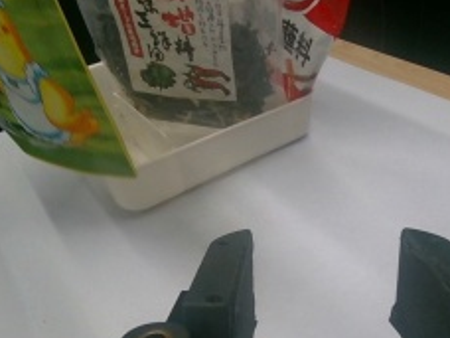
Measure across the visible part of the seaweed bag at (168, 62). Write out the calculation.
Real span ≈ 16.1 cm
Edge pixels: (105, 62), (277, 62)
Span in the image = 277 - 105 = 172 px
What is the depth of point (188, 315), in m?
0.07
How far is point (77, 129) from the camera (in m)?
0.24
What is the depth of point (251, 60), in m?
0.37
